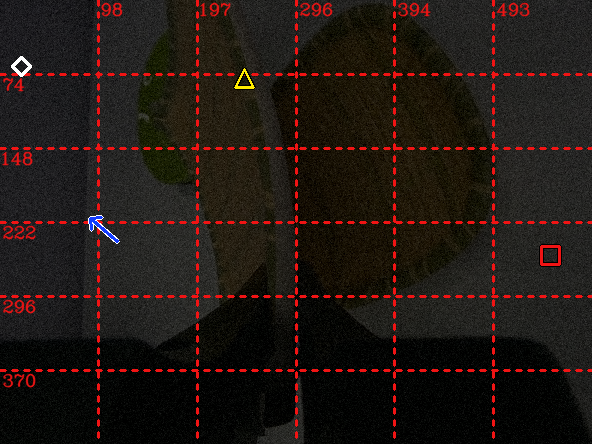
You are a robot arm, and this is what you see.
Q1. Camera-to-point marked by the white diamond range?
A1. 581 mm

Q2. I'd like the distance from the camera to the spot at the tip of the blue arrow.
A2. 619 mm

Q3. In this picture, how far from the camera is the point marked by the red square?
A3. 180 mm

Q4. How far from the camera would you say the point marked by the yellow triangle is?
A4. 128 mm

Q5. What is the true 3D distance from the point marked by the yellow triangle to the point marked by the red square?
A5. 158 mm

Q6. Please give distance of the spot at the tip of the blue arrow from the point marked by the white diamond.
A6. 243 mm

